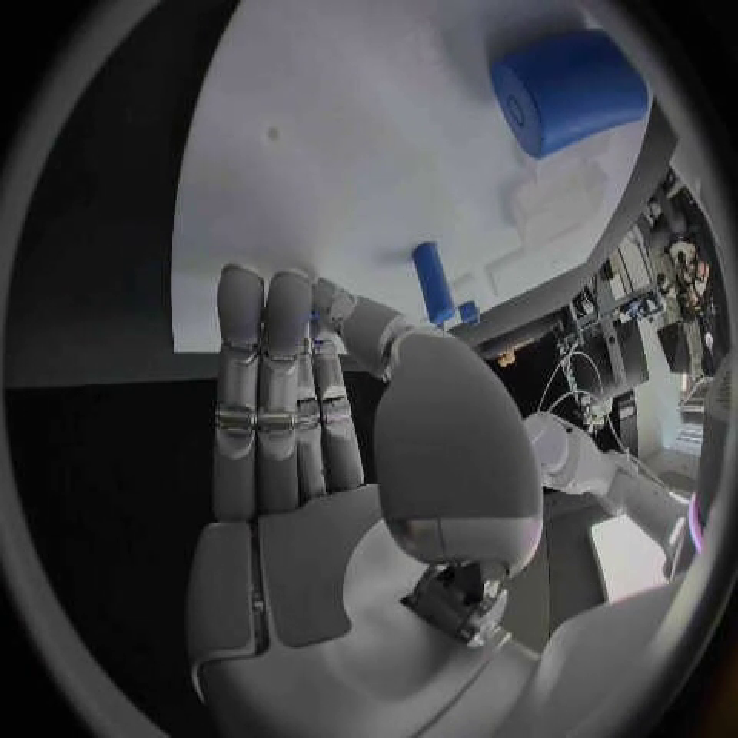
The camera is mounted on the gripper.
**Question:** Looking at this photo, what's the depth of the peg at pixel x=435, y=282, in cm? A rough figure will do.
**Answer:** 11

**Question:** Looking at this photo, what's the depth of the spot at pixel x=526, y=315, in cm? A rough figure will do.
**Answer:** 45

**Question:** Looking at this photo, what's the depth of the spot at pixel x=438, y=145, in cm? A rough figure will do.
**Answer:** 7

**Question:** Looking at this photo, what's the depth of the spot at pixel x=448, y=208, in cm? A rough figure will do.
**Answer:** 10

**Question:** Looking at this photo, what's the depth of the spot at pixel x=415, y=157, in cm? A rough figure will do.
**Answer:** 7

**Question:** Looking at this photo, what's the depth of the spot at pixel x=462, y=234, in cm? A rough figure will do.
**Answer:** 13

